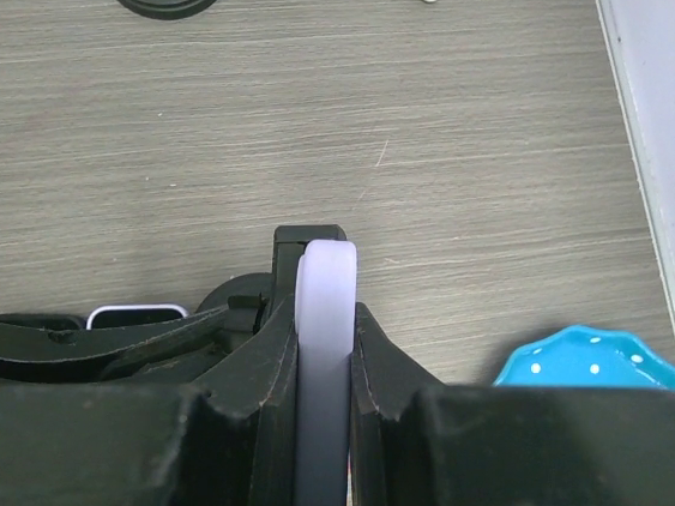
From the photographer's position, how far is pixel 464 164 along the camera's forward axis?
16.22 inches

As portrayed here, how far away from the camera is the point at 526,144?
0.42 metres

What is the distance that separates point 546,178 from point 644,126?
162 millimetres

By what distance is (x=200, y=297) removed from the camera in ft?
1.20

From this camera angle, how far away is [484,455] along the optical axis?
0.099ft

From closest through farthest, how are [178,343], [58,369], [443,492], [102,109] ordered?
[443,492] → [58,369] → [178,343] → [102,109]

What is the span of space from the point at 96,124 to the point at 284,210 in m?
0.17

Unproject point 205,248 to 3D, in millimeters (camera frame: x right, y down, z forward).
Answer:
(-105, -3, 373)

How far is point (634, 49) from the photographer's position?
48.7cm

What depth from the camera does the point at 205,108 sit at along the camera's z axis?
0.40 m

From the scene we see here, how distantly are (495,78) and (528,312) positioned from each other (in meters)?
0.21

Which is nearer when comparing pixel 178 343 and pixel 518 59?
pixel 178 343

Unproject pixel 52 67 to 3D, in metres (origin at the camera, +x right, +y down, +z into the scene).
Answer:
(-0.240, -0.156, 0.390)

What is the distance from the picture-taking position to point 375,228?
1.285 ft

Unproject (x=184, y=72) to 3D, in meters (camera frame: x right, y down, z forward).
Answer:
(-0.132, -0.155, 0.402)

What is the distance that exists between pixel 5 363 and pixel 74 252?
27.5 cm

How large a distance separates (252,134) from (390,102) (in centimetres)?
12.5

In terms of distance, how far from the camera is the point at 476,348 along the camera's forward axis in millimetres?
380

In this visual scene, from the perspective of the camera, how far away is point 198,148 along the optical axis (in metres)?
0.39

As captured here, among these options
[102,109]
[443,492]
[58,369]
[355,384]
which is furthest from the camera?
[102,109]

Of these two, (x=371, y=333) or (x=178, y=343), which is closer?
(x=371, y=333)

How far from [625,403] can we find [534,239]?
1.318 ft

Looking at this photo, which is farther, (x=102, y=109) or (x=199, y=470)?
(x=102, y=109)
